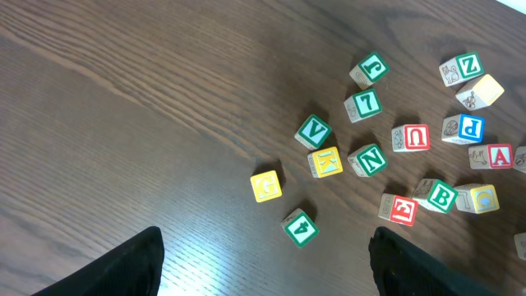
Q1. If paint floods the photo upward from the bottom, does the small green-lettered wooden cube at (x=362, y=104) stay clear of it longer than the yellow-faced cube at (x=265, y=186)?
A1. yes

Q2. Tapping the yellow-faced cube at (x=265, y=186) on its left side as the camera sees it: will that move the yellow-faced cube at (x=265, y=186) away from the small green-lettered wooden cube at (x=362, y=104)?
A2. no

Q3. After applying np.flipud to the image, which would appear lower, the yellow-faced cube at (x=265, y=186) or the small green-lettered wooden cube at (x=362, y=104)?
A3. the small green-lettered wooden cube

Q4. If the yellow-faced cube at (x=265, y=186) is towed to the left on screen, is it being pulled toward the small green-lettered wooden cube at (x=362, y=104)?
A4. no

